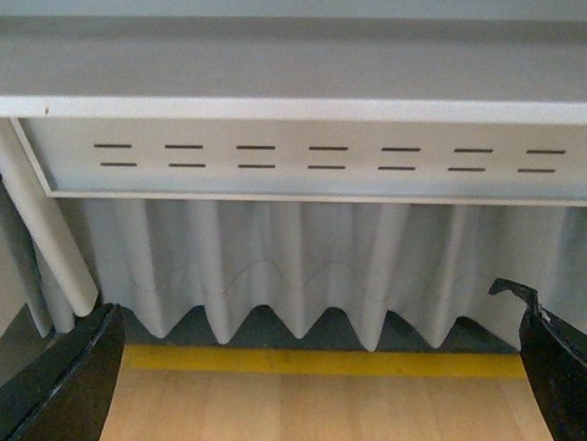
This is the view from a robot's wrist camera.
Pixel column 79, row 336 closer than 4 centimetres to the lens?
no

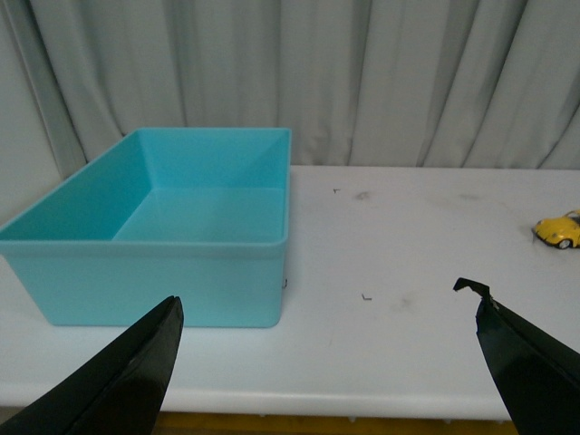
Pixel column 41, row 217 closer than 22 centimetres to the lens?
no

